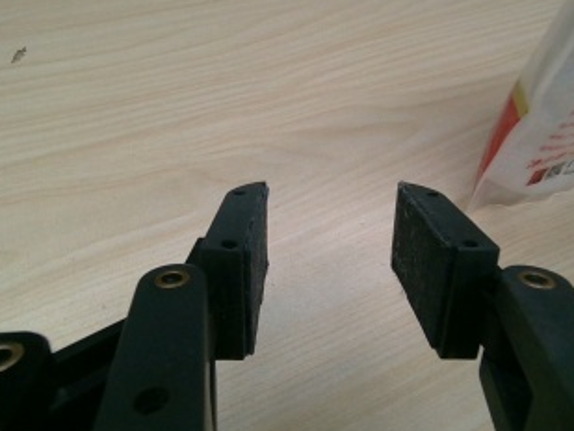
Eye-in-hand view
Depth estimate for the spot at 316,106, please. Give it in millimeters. 222 millimeters
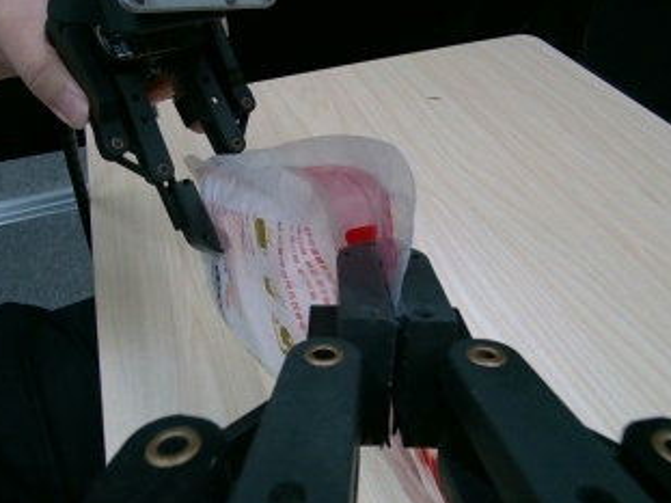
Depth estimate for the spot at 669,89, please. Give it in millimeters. 1367 millimeters
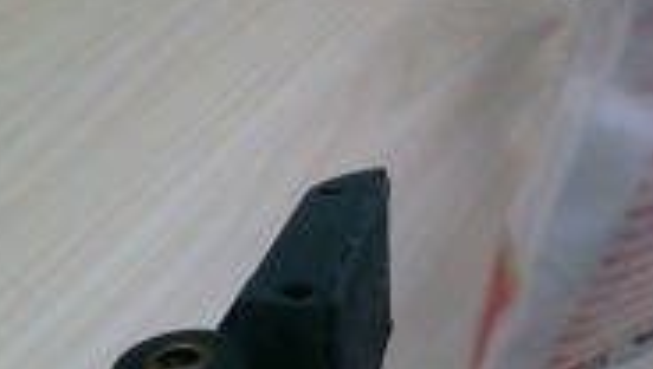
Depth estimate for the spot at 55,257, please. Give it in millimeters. 292 millimeters
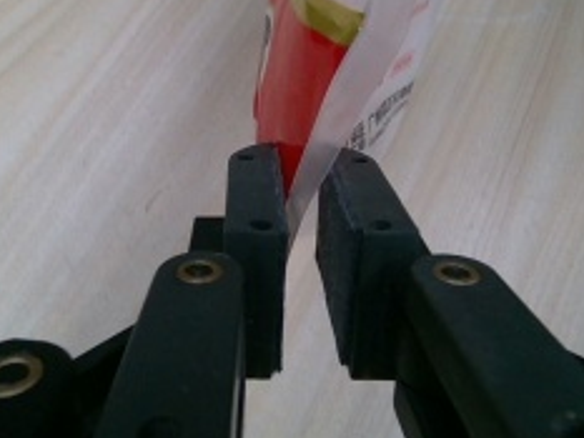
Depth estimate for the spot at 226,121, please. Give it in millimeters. 187 millimeters
